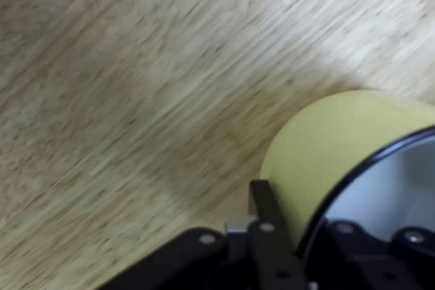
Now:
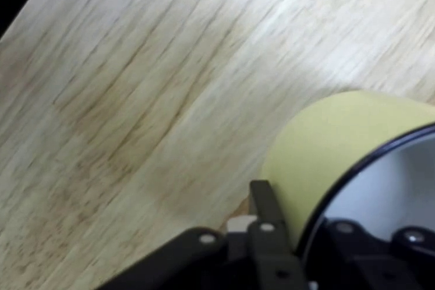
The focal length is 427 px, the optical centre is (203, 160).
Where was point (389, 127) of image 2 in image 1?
moved
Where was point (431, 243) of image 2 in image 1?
on the gripper
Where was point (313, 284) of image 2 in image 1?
on the gripper
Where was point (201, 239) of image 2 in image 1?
on the gripper
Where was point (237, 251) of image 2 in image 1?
on the gripper
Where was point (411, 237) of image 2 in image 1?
on the gripper
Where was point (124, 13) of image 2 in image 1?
out of view
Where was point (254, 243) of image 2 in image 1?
on the gripper
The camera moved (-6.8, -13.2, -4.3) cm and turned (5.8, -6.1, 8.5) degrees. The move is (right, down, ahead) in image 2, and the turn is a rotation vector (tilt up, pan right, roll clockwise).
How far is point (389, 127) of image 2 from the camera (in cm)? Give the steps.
In image 1: it moved, so can't triangulate
Depth by eye: about 12.5 cm
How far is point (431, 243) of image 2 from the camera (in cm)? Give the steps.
In image 1: it moves with the camera, so can't triangulate
Depth by eye: about 11.7 cm
